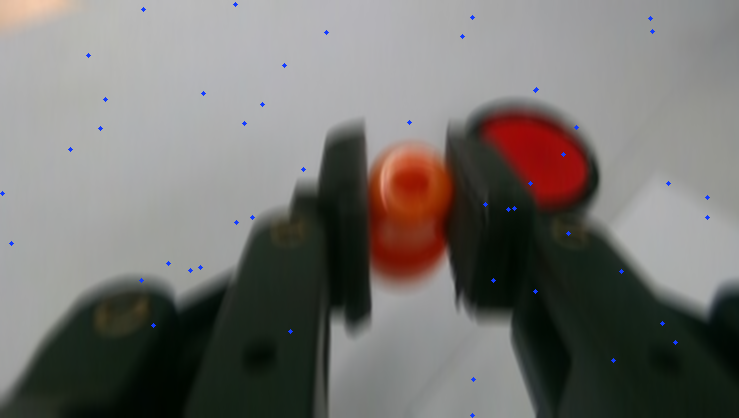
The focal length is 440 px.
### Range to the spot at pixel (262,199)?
Maybe 197 mm.

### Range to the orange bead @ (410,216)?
The depth is 101 mm.

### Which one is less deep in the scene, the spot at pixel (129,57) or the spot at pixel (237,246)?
The nearer one is the spot at pixel (237,246).

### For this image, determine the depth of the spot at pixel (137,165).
The depth is 203 mm.

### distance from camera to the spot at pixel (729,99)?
264 mm, roughly.

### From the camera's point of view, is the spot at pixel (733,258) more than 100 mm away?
Yes

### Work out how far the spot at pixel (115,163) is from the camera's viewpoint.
202 mm from the camera.

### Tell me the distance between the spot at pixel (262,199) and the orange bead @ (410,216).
Close to 112 mm.

